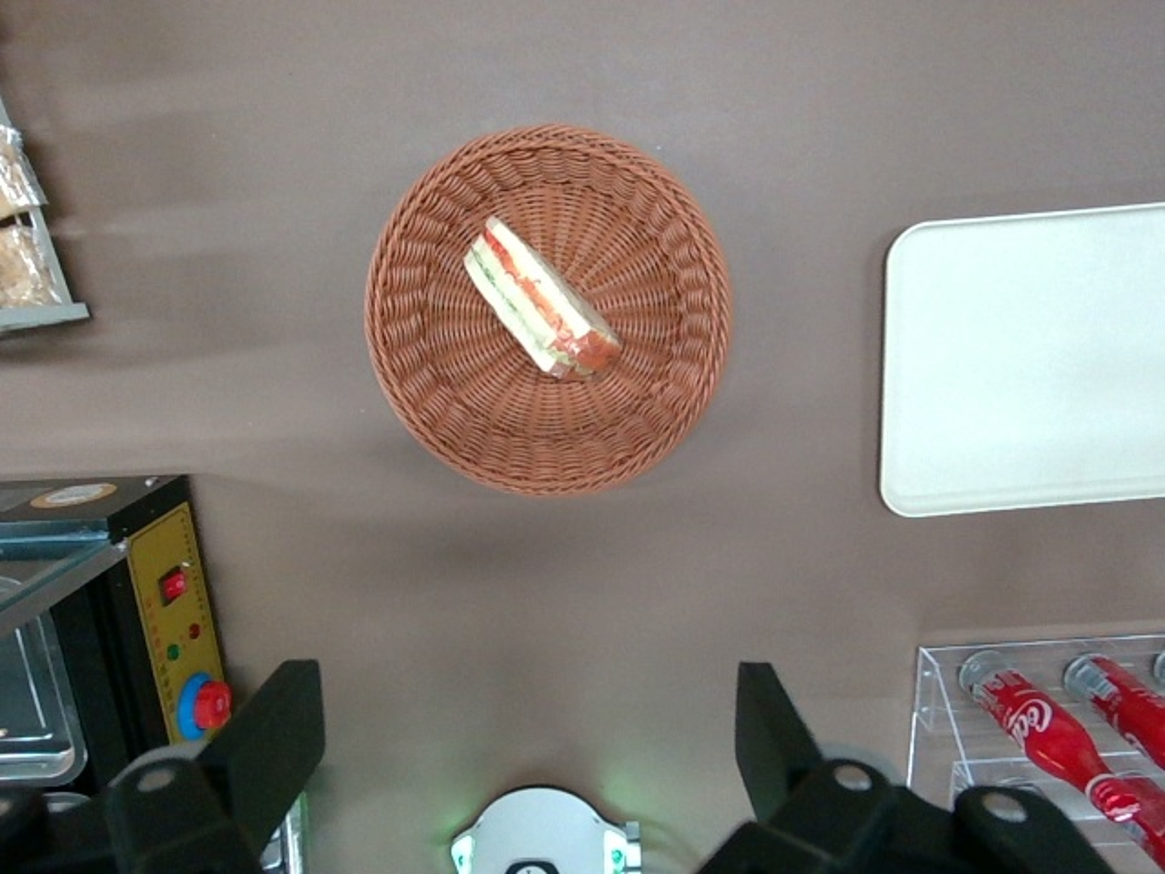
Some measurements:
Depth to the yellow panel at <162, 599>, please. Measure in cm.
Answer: 60.1cm
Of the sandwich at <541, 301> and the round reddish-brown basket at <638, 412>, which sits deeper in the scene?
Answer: the round reddish-brown basket
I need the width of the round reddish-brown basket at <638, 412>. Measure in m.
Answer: 0.291m
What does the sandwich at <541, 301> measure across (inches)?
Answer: 2.1in
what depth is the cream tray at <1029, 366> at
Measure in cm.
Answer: 63.1cm
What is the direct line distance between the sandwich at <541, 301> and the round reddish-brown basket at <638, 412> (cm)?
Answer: 15.4cm
